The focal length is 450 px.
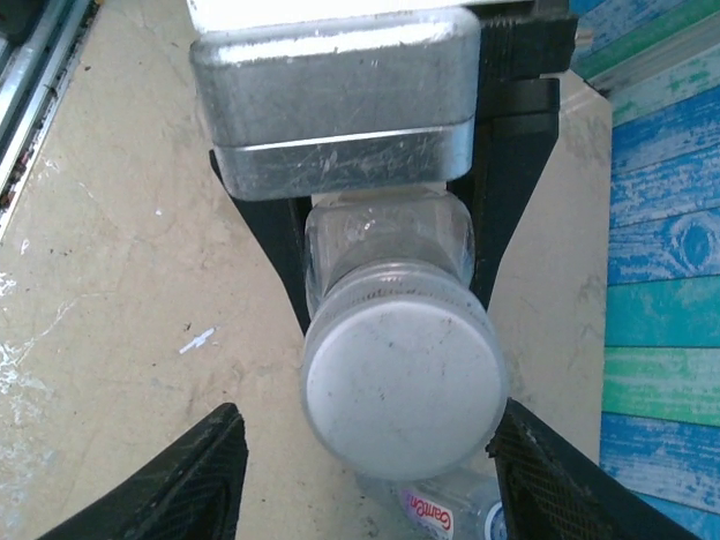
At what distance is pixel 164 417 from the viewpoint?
1.159 feet

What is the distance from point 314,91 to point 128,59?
0.400 meters

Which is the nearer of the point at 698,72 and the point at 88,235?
the point at 88,235

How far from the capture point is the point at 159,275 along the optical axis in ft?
1.204

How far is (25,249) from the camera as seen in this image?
0.324 m

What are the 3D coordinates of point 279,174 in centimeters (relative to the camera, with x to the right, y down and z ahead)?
(-1.2, -1.5, 6.9)

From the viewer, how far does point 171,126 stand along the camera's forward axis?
1.276 feet

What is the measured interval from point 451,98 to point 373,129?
1.2 cm

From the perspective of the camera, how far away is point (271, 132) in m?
0.065

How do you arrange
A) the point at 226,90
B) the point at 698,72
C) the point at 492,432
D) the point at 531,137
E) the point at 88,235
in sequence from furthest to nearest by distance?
the point at 698,72 > the point at 88,235 > the point at 531,137 > the point at 492,432 > the point at 226,90

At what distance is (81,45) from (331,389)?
41.3 centimetres

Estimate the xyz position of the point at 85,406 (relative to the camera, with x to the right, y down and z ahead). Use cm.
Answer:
(-20.0, 10.0, 32.8)

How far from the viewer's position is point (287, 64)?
0.060 m

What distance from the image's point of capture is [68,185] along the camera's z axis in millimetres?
344

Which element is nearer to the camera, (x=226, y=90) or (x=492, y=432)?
(x=226, y=90)

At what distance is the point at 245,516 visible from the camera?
37.3 cm

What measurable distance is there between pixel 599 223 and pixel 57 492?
2.391ft
